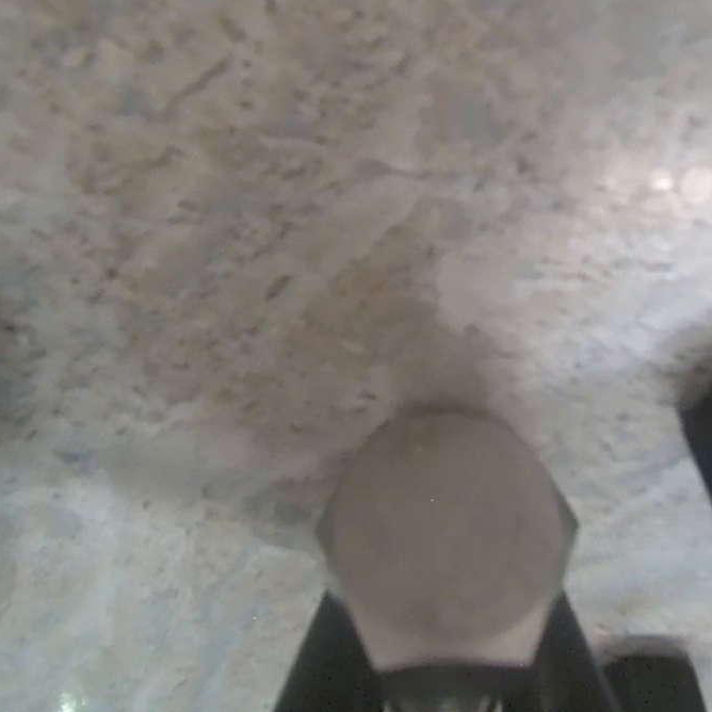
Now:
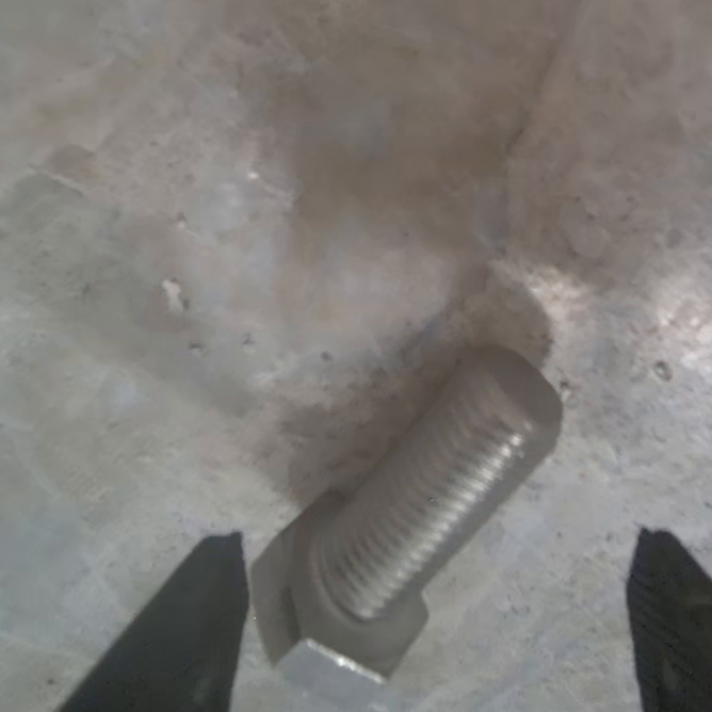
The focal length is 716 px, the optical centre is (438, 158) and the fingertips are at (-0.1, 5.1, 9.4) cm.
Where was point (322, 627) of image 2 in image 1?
out of view
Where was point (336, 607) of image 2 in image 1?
out of view
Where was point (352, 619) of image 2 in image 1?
out of view
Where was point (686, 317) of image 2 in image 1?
[97, 202]
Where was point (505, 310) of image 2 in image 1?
out of view
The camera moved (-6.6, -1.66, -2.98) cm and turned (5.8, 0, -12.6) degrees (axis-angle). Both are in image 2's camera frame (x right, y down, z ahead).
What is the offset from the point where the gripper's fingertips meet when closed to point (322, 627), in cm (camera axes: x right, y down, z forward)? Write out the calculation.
Match in image 1: out of view, so can't triangulate
Depth ≈ 9.6 cm
Right of the camera ≈ -1.5 cm
Down from the camera ≈ 5.9 cm
Offset = (right, down, depth) - fingertips = (-1.5, 5.9, 9.6) - (-0.1, 5.1, 9.4) = (-1.4, 0.8, 0.2) cm
Would the fingertips close on that exact spot? yes
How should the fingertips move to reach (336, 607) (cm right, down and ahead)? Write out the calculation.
Match in image 1: out of view, so can't triangulate
Depth ≈ 9.7 cm
Right of the camera ≈ -1.4 cm
Down from the camera ≈ 5.7 cm
Offset = (right, down, depth) - fingertips = (-1.4, 5.7, 9.7) - (-0.1, 5.1, 9.4) = (-1.3, 0.6, 0.3) cm
Would the fingertips close on that exact spot? yes
